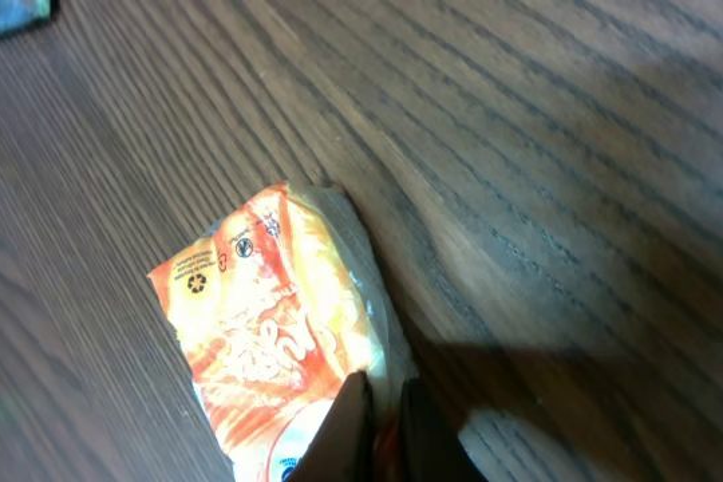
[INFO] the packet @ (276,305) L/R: left
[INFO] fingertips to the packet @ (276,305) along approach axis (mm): 11
